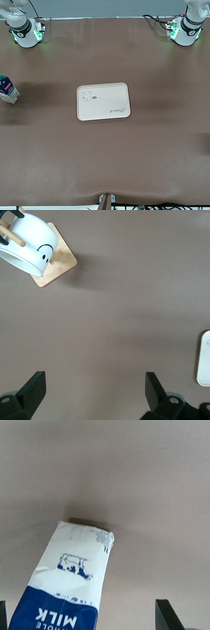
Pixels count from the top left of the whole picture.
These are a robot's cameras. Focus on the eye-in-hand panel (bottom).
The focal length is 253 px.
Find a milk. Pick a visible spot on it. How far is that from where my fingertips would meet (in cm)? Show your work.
Where the fingertips would meet: pixel (80, 604), depth: about 16.4 cm
Milk: pixel (73, 577), depth: about 21.8 cm
Forward = object depth - fingertip depth = 21.8 - 16.4 = 5.4 cm
Right of the fingertips: about -1.0 cm
Down from the fingertips: about -0.3 cm
Distance = sqrt(forward^2 + right^2 + down^2) = sqrt(5.4^2 + (-1.0)^2 + (-0.3)^2) = 5.5 cm
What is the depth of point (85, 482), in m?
0.31
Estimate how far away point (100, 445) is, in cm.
28.7
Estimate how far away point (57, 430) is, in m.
0.28
